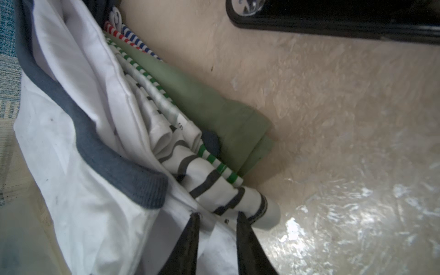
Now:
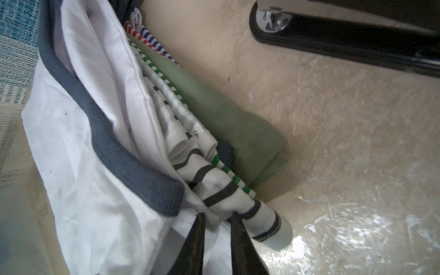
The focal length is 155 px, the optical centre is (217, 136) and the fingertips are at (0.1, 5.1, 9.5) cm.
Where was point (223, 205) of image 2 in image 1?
[208, 195]
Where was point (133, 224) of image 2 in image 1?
[120, 220]
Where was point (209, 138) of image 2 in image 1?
[192, 129]
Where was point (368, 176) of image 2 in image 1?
[354, 150]
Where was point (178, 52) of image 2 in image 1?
[160, 48]
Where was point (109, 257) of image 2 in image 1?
[99, 255]
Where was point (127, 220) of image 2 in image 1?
[114, 217]
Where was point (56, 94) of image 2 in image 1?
[39, 101]
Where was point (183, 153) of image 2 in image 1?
[168, 146]
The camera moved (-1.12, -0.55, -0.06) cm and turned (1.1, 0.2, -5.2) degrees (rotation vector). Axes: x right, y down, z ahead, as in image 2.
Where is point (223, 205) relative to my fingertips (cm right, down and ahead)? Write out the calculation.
Same point in image 1: (208, 195)
Lens distortion: small
Without the rotation = (208, 195) rotated by (-1.1, -0.2, 5.2) degrees = (202, 197)
Shift in x = 202 − 223 = -21 px
Pixels from centre = 202 − 217 = -15 px
Depth = (focal length × move right − pixels from centre × move ahead) ÷ shift = (155 × (-1.12) − (-15) × (-0.06)) ÷ (-21) = (-173.6 − 0.9) ÷ (-21) = -174.5 ÷ (-21) = 8.3 cm
Right of the camera ≈ 0.3 cm
Down from the camera ≈ 3.5 cm
Offset = (right, down, depth) − fingertips = (0.3, 3.5, 8.3) − (0.1, 5.1, 9.5) = (0.2, -1.6, -1.2) cm
Would closing now pinch that exact spot? no
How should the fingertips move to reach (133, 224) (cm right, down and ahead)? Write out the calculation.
Same point in image 1: (120, 220)
Lens distortion: small
Without the rotation = (120, 220) rotated by (-1.1, -0.2, 5.2) degrees = (111, 215)
Shift in x = 111 − 133 = -22 px
Pixels from centre = 111 − 217 = -106 px
Depth = (focal length × move right − pixels from centre × move ahead) ÷ shift = (155 × (-1.12) − (-106) × (-0.06)) ÷ (-22) = (-173.6 − 6.36) ÷ (-22) = -179.96 ÷ (-22) = 8.2 cm
Right of the camera ≈ -4.5 cm
Down from the camera ≈ 4.4 cm
Offset = (right, down, depth) − fingertips = (-4.5, 4.4, 8.2) − (0.1, 5.1, 9.5) = (-4.6, -0.7, -1.3) cm
Would closing now pinch that exact spot? maybe
